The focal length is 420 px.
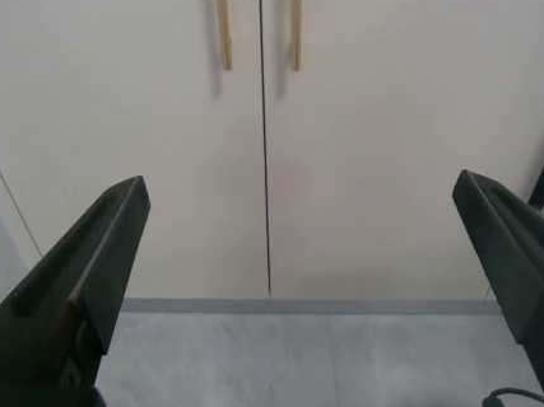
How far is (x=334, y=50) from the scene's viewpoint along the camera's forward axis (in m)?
0.508

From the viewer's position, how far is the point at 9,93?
54.8 centimetres

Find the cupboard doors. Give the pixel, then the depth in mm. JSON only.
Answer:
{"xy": [401, 124], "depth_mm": 565}

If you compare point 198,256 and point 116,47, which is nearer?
point 116,47

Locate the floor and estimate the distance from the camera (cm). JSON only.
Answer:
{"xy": [287, 352], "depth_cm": 82.2}

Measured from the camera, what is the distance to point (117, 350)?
83.3cm

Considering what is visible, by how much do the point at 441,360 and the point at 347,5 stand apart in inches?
26.67

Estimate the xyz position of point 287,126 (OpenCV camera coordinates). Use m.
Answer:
(0.020, -0.106, 0.572)

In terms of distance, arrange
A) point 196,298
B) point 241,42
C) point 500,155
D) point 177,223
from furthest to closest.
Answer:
1. point 196,298
2. point 177,223
3. point 500,155
4. point 241,42

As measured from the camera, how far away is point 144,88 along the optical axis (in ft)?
1.779

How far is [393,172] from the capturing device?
61.4cm

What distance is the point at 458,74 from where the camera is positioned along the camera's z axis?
52.2 cm

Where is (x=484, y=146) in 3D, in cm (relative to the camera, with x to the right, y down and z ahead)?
(30.3, -8.0, 58.4)

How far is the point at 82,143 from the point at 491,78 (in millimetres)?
564

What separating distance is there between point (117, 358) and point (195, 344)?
0.513ft

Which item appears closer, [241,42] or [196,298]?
[241,42]

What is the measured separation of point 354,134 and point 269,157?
0.412 feet

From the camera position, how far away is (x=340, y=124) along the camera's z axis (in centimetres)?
56.9

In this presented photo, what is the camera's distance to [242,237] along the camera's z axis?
0.698 m
